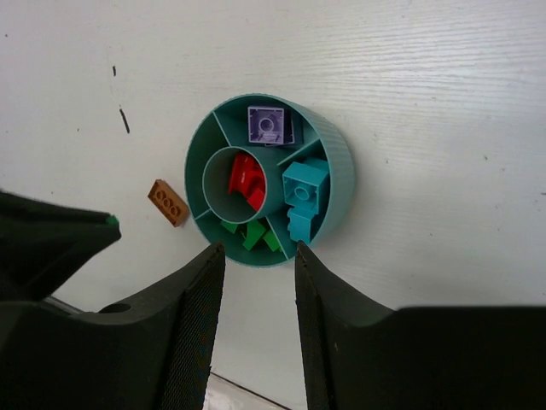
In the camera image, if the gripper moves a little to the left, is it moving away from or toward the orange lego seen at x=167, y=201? toward
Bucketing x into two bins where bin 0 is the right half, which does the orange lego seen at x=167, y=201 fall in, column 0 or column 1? column 1
